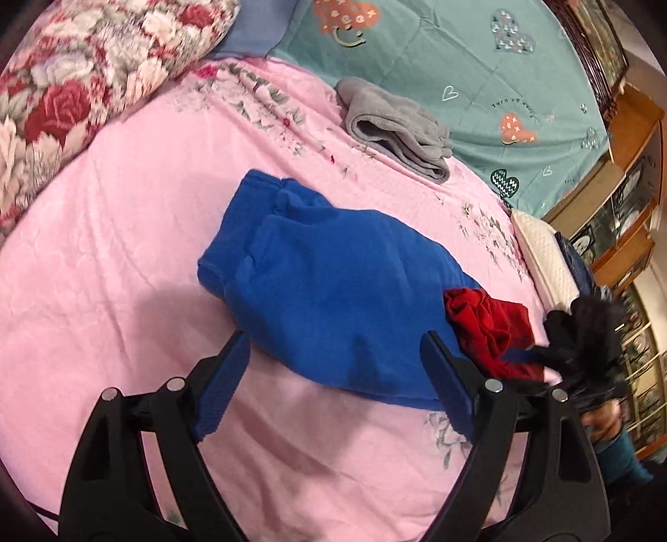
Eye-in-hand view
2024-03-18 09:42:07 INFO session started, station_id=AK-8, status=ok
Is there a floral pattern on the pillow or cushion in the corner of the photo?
Yes, it has a floral pattern.
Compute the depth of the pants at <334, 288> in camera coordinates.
16.4 cm.
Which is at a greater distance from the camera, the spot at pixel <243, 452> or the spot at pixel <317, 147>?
The spot at pixel <317, 147>.
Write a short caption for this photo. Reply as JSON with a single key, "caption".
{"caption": "Clothes laid out on a pink floral bed in front of a gripper"}
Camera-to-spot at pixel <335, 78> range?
49.8 cm.
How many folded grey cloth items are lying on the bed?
There is one folded grey cloth item on the bed.
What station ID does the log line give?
AK-8
